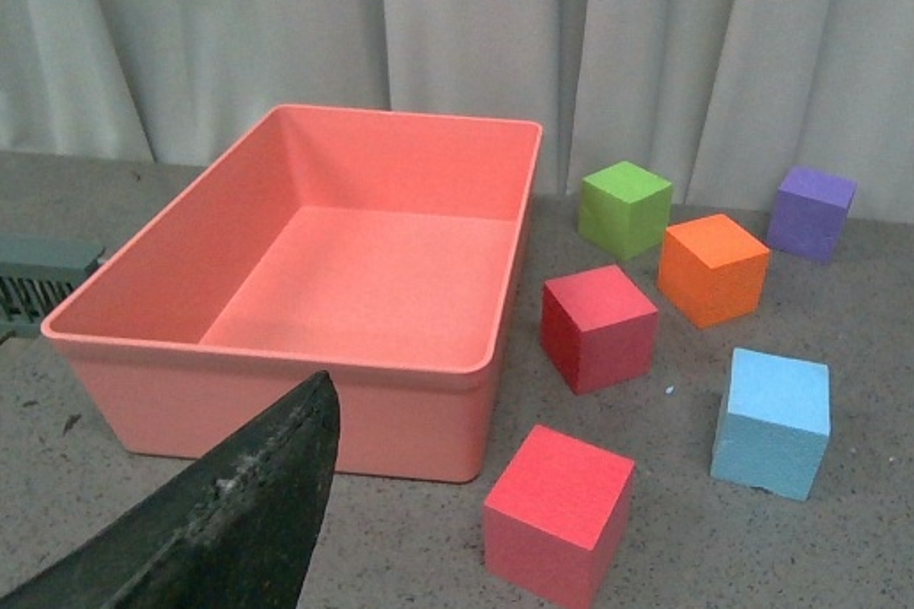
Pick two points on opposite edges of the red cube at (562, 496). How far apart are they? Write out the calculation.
True span ≈ 7.9 cm
Endpoints: (524, 587), (585, 444)
Span in pixels = √((585 − 524)² + (587 − 444)²) = 155 px
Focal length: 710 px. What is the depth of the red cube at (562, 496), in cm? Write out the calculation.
Distance from the camera = focal length × true span ÷ span in pixels = 710 × 7.9 ÷ 155 = 36.2 cm
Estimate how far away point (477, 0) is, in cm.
64.0
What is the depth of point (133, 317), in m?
0.432
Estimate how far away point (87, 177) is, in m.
0.717
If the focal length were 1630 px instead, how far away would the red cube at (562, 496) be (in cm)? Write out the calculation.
Distance from the camera = focal length × true span ÷ span in pixels = 1630 × 7.9 ÷ 155 = 83.1 cm
